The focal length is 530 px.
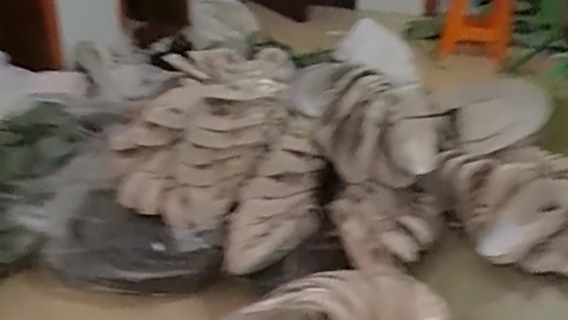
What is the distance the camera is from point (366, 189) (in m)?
1.201

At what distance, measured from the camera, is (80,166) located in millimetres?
1307

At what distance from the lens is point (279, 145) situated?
48.21 inches

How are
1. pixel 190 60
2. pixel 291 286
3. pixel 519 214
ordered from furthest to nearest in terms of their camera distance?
1. pixel 190 60
2. pixel 519 214
3. pixel 291 286

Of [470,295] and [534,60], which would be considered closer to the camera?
[470,295]

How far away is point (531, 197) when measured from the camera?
3.562 ft

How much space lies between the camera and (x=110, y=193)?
1200mm

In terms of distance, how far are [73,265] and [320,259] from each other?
0.545 meters

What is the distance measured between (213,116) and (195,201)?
0.192m

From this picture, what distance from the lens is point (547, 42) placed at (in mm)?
2509

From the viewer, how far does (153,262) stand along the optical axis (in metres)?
1.180

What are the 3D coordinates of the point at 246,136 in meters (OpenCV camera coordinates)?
(-0.084, -0.053, 1.188)

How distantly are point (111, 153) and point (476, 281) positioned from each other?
0.840 m

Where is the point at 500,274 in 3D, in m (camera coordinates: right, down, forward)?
(0.424, 0.224, 1.041)

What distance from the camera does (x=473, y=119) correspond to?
124.4cm

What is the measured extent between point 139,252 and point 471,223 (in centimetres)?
71.9

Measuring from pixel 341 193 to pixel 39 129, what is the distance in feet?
2.644

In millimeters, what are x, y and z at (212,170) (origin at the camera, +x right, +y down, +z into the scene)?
(-158, 23, 1174)

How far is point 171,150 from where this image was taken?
1.185m

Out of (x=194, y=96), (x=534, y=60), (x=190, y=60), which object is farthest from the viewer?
(x=534, y=60)

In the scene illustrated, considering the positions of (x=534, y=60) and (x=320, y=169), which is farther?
(x=534, y=60)

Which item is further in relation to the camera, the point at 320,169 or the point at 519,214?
the point at 320,169

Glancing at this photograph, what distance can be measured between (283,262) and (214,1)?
139.4cm
